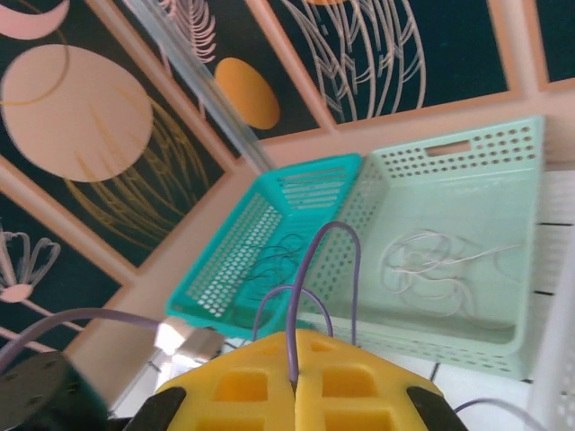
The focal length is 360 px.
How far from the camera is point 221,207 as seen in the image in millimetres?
878

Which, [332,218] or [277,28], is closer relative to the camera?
[332,218]

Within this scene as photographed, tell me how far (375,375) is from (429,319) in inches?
15.95

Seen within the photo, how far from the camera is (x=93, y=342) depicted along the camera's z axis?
695 millimetres

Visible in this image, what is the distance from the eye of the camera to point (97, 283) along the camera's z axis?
69.9cm

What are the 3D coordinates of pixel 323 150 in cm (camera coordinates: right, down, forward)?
(8.1, -15.2, 78.6)

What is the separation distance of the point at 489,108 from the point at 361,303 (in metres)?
0.34

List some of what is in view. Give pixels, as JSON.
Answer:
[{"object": "thin purple cable", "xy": [357, 269]}]

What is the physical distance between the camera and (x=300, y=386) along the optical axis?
0.209ft

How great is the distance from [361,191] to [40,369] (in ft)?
1.55

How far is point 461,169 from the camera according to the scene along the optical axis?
55.5cm

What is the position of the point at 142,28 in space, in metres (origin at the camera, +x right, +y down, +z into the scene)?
(-0.302, -0.399, 0.734)

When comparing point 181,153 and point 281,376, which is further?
point 181,153

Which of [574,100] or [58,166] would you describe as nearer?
[574,100]

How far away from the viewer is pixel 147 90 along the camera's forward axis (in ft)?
2.46

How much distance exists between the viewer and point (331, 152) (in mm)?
775

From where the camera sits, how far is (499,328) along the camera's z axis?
0.38 m

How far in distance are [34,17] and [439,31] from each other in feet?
2.20
